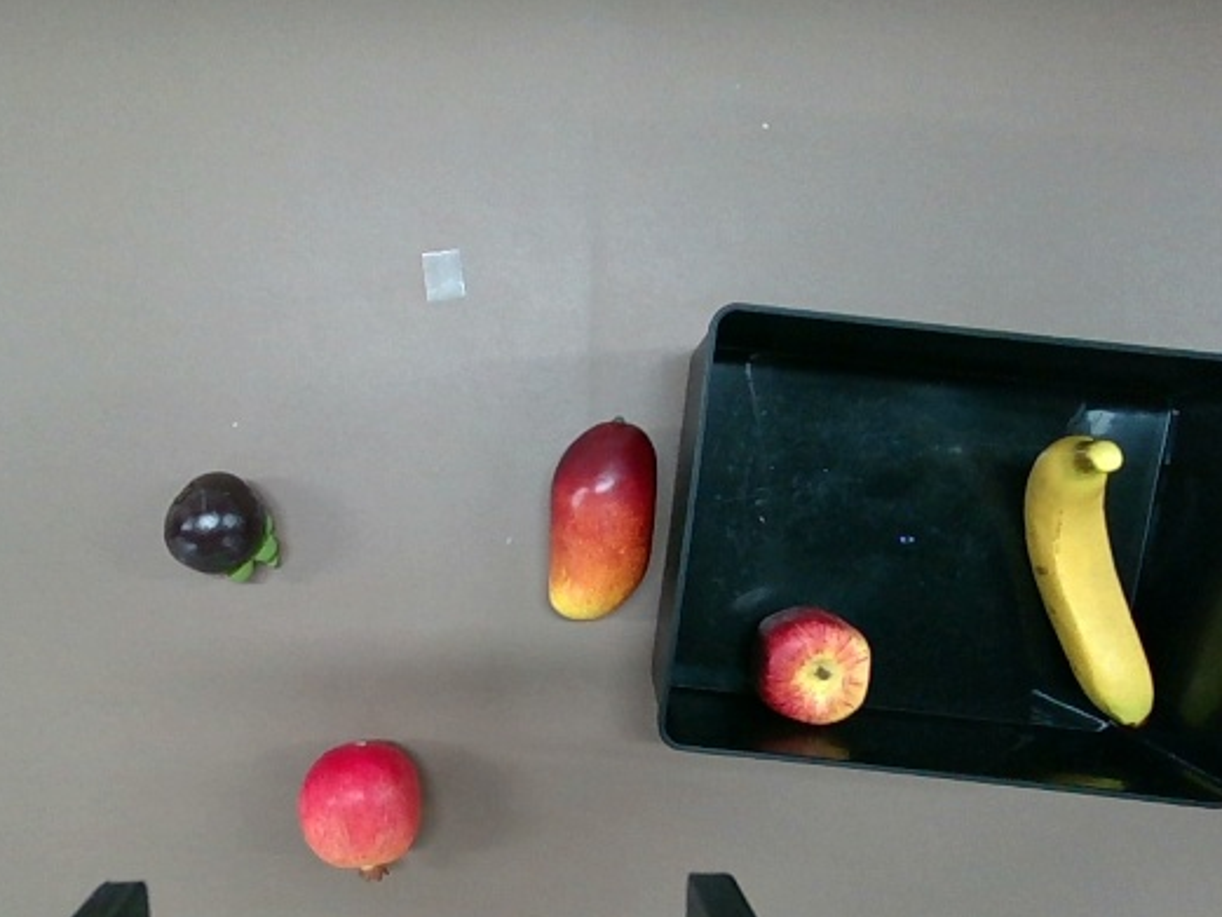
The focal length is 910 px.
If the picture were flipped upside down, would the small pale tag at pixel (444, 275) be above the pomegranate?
no
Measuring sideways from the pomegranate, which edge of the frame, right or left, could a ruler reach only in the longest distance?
right
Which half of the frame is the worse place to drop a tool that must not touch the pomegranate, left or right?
left
